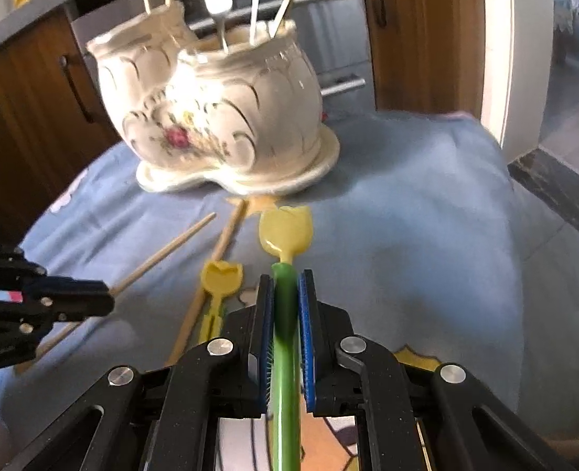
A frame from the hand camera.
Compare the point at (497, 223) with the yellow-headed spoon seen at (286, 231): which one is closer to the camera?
yellow-headed spoon seen at (286, 231)
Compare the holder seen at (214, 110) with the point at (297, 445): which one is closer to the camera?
point at (297, 445)
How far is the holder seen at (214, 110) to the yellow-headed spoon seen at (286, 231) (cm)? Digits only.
9.2
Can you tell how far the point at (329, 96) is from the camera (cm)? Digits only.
67.2
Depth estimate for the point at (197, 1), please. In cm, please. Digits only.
46.4
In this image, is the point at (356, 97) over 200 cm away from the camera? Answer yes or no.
No.
